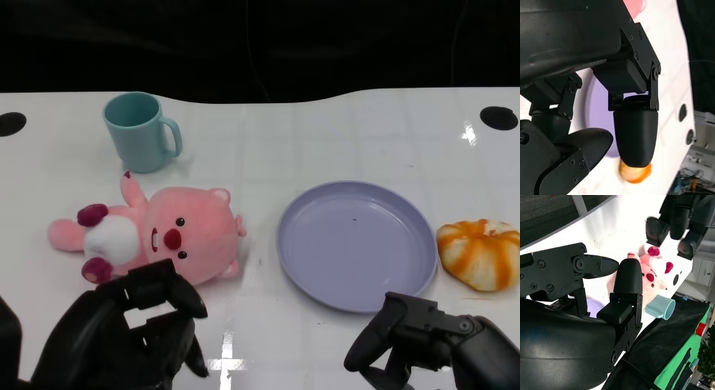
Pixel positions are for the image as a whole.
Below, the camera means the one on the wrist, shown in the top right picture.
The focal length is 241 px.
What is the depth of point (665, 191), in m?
0.770
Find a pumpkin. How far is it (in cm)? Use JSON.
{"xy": [634, 173], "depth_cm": 48.8}
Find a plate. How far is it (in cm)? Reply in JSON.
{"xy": [590, 100], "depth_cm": 35.5}
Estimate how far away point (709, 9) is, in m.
0.830
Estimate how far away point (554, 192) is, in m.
0.096
